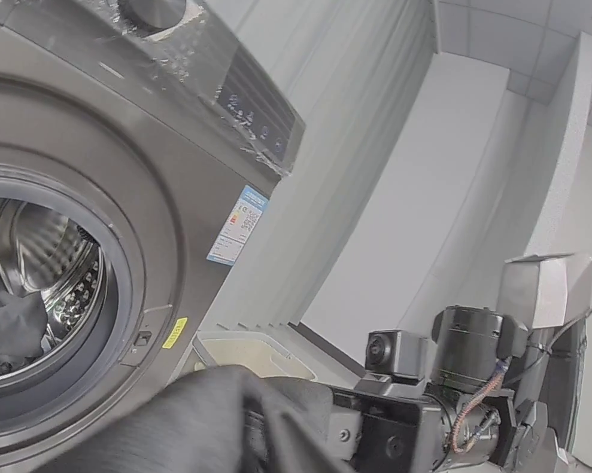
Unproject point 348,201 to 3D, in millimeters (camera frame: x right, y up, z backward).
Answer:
(377, 249, -2269)

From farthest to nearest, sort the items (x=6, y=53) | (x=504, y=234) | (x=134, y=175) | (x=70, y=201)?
(x=504, y=234)
(x=134, y=175)
(x=70, y=201)
(x=6, y=53)

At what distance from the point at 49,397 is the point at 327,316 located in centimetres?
237.6

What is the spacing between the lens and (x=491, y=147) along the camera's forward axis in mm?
2427

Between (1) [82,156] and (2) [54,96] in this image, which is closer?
(2) [54,96]

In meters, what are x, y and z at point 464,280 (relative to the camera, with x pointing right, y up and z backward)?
(1.347, -0.336, -2.390)

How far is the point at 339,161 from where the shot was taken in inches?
74.53

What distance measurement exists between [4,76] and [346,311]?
255.8cm

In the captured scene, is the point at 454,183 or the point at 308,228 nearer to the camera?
the point at 308,228

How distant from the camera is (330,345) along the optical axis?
2481 millimetres

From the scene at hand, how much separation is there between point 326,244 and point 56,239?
1945 mm

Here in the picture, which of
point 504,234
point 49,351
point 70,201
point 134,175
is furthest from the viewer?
point 504,234

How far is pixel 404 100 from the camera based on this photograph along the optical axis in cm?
242.2

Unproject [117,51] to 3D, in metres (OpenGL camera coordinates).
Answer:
(-0.131, 0.146, -0.192)

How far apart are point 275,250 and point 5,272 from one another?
55.19 inches

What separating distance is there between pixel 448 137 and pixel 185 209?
272.4cm

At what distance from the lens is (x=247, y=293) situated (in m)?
1.742

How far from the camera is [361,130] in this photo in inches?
77.09

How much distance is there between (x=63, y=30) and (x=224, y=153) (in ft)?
0.682

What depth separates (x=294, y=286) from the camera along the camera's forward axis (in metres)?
2.191

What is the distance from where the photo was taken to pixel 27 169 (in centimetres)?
18.2

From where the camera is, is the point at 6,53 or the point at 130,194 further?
the point at 130,194

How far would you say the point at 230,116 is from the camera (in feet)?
1.023
